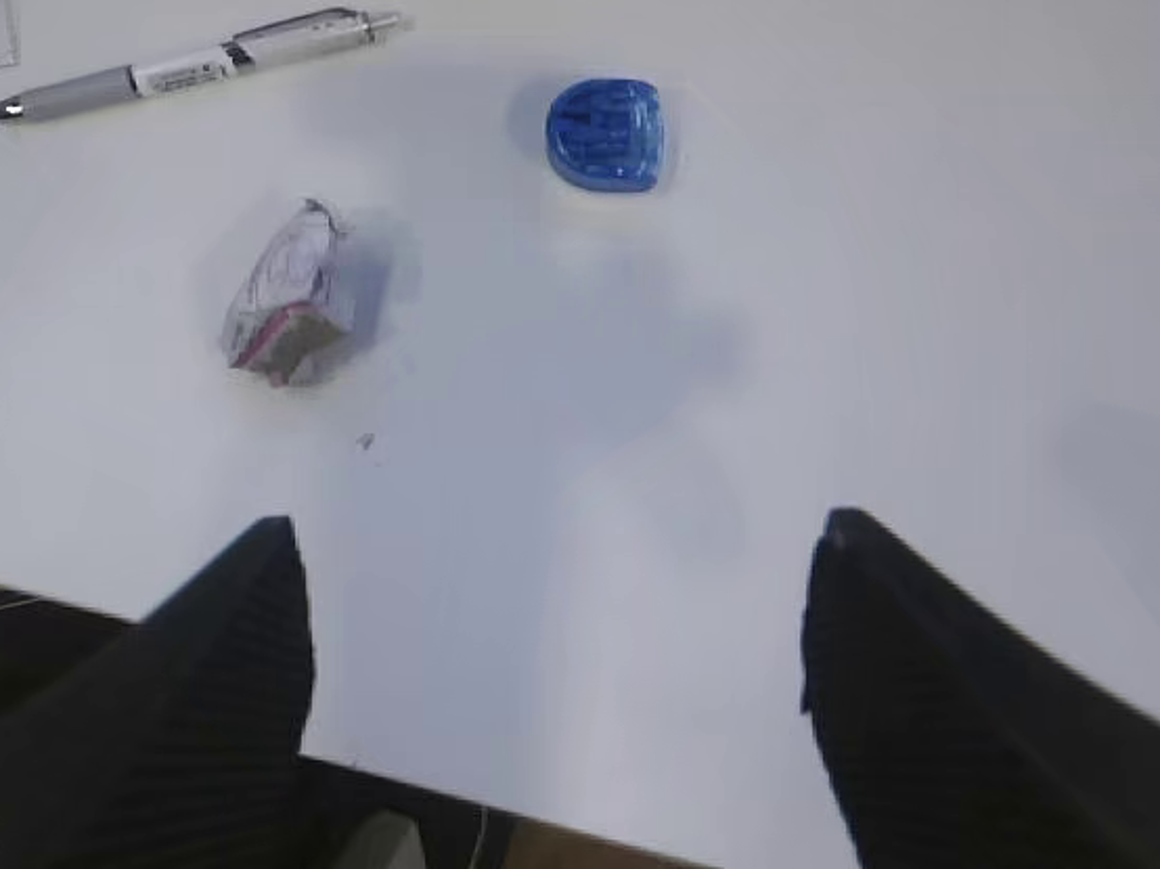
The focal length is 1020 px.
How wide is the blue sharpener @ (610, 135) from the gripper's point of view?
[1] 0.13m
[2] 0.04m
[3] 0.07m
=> 2
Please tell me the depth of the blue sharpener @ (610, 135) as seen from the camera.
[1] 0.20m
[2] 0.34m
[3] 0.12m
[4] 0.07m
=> 2
